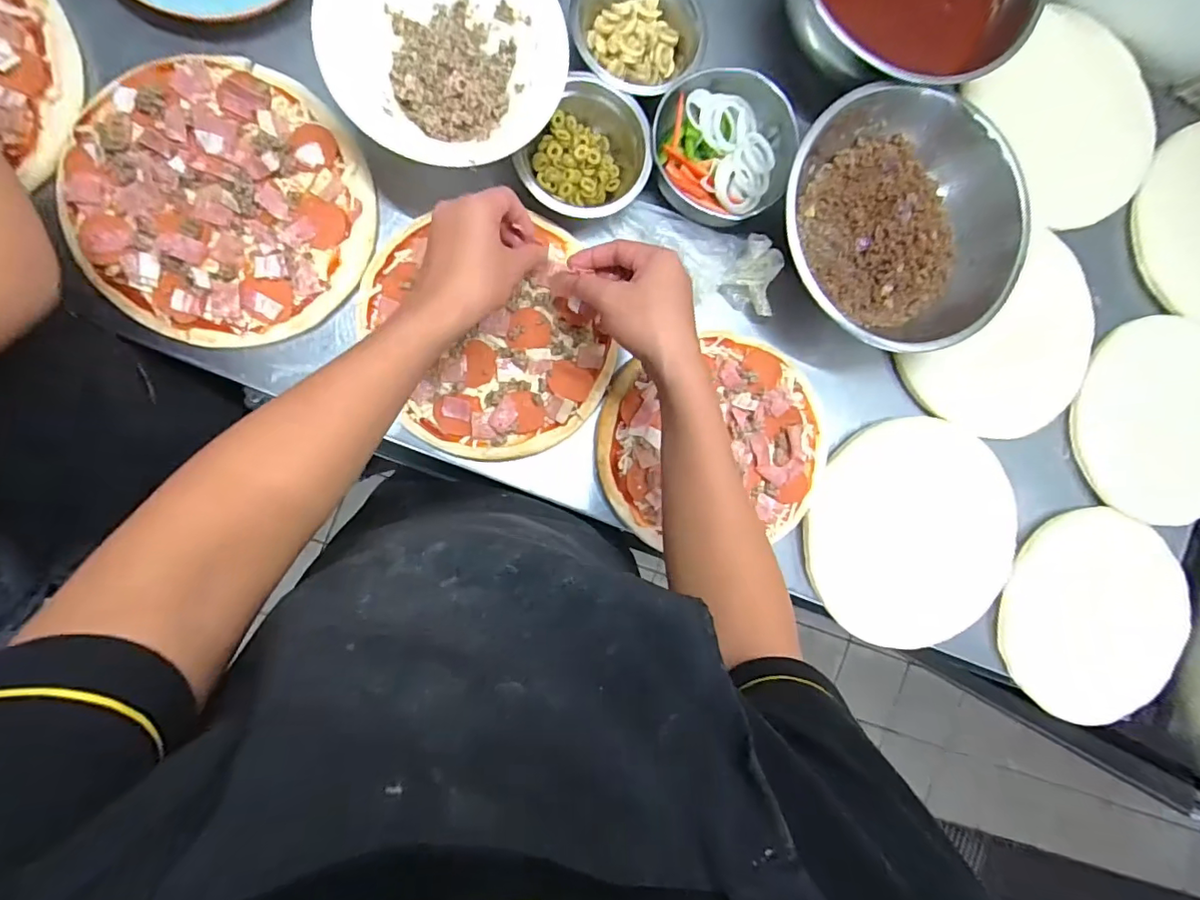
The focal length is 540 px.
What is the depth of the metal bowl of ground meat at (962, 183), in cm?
54.0
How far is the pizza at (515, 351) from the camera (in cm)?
51.7
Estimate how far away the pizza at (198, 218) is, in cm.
48.0
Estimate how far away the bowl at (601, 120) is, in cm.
52.4
